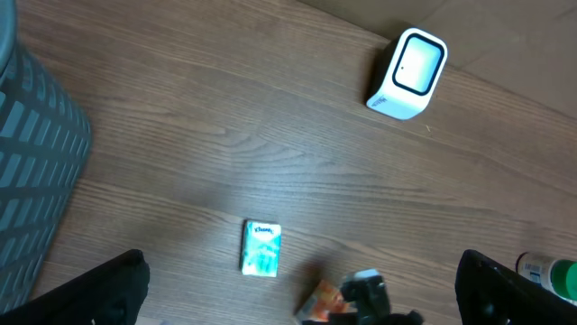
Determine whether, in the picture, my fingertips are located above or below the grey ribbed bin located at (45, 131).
below
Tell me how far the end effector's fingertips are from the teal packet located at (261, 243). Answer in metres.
0.335
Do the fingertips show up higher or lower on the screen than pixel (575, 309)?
higher
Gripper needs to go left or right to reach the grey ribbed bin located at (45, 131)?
left
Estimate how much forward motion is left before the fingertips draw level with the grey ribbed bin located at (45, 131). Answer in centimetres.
16.5
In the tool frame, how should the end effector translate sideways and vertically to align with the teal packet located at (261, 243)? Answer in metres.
left by 0.040 and down by 0.214
